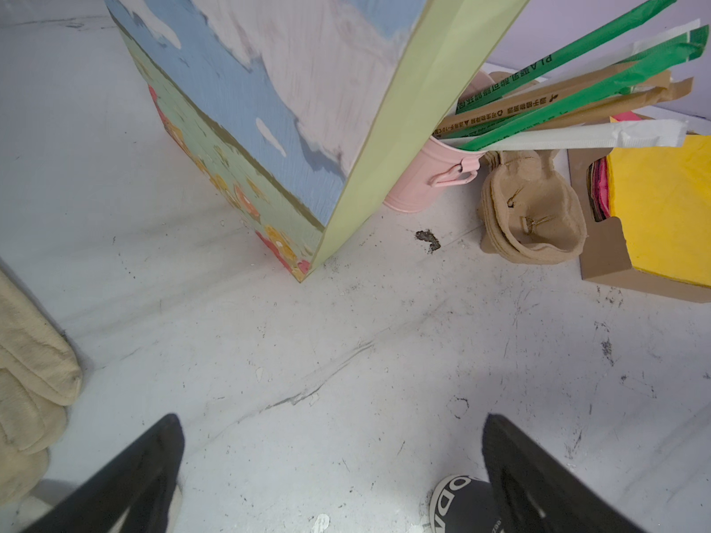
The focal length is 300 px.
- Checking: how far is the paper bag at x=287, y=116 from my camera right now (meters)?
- 0.118 meters
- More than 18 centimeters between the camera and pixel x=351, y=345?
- Yes
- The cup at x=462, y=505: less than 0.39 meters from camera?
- Yes
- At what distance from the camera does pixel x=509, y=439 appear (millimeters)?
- 85 millimeters
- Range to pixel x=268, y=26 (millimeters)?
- 93 millimeters
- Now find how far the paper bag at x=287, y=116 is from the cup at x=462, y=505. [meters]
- 0.298 meters
